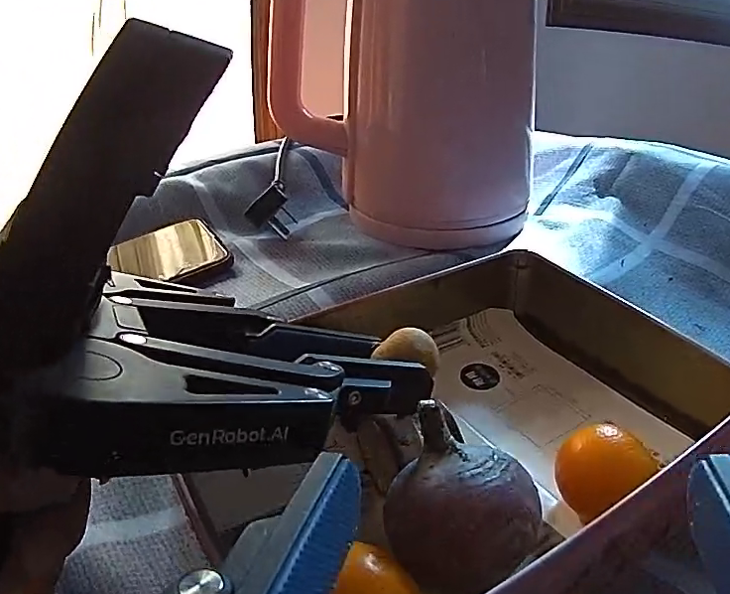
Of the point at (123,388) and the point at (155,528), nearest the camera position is the point at (123,388).
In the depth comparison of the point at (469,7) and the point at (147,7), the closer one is the point at (469,7).
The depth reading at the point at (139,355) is 6.0 in.
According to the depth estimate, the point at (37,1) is 42.1 in from the camera.
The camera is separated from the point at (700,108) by 44.6 in.
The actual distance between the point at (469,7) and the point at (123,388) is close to 12.6 in.
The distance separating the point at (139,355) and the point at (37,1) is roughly 51.6 in.
